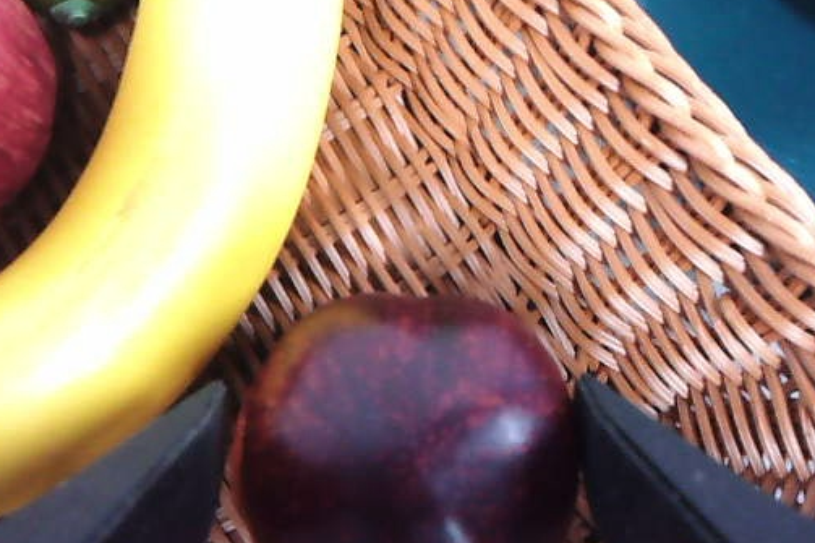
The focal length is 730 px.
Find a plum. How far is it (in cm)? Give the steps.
Location: (407, 451)
Endpoints: (235, 452), (577, 452)
Size in pixels = 577 - 235 = 342 px
Physical size ≈ 5.4 cm
Depth = focal length * physical size / size in pixels = 730 * 5.4 / 342 = 11.5 cm
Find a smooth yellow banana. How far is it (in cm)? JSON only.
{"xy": [182, 205], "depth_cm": 13.3}
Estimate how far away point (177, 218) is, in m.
0.132
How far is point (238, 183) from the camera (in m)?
0.136
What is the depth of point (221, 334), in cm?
14.2
